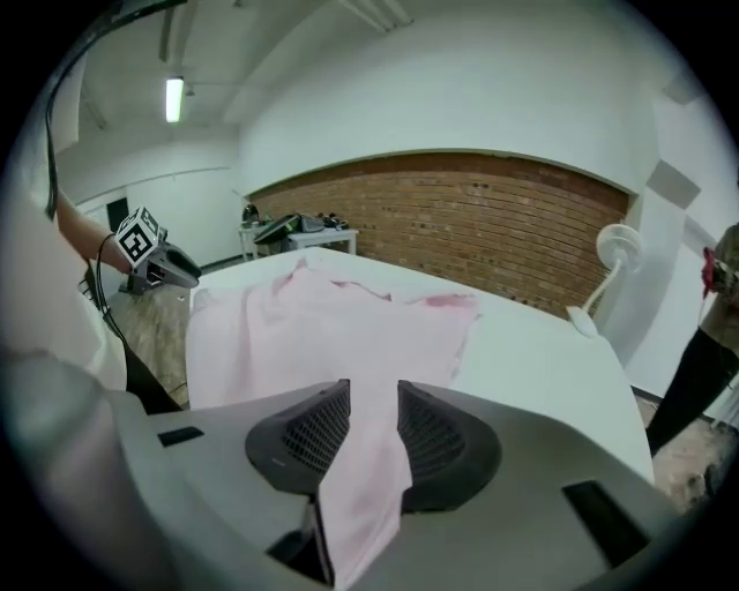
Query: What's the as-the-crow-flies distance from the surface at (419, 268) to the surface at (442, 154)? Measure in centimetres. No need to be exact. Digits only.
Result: 95
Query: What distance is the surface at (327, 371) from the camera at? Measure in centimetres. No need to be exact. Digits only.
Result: 21
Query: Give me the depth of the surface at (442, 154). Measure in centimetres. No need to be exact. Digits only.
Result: 103
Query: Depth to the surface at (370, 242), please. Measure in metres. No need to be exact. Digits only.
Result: 1.73
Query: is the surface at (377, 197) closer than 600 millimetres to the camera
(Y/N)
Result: N
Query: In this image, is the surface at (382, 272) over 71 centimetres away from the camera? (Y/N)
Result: N
